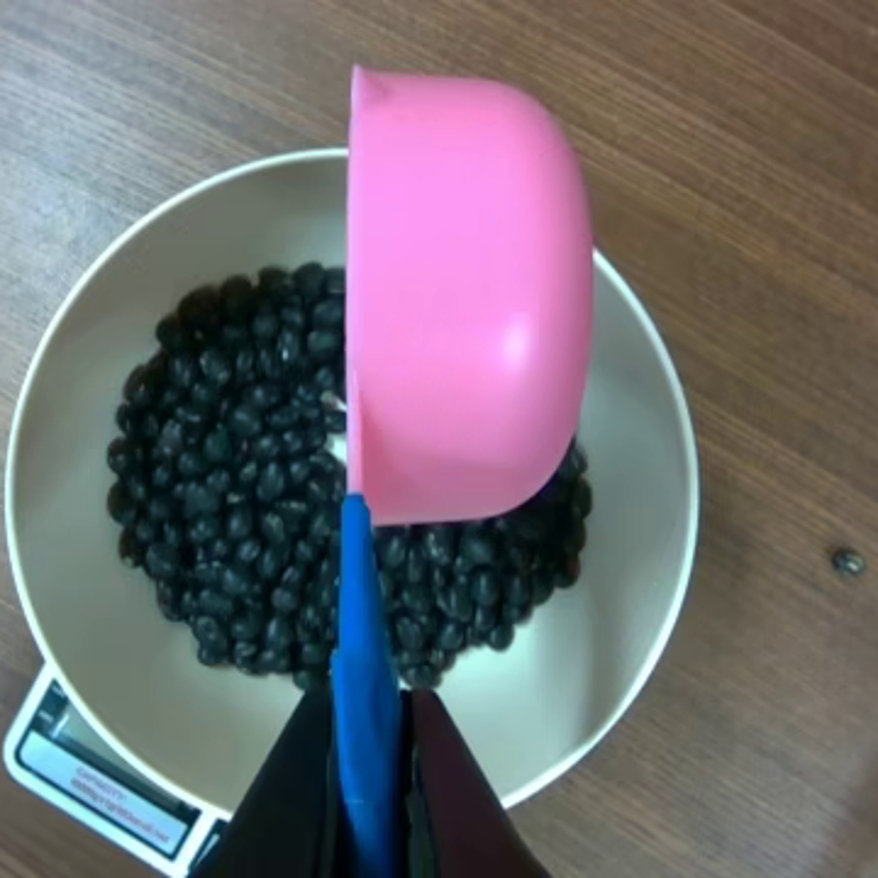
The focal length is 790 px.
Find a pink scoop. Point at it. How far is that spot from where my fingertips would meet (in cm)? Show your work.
Where the fingertips would meet: at (373, 727), depth: about 9.5 cm
Pink scoop: at (467, 208), depth: about 11.6 cm
Forward = object depth - fingertip depth = 11.6 - 9.5 = 2.1 cm
Right of the fingertips: about 1.4 cm
Down from the fingertips: about -6.8 cm
Straight-line distance = sqrt(forward^2 + right^2 + down^2) = sqrt(2.1^2 + 1.4^2 + (-6.8)^2) = 7.3 cm
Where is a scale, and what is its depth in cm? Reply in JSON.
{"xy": [67, 767], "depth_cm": 27.5}
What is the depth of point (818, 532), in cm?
28.7
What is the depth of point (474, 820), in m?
0.063
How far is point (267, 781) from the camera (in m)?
0.069
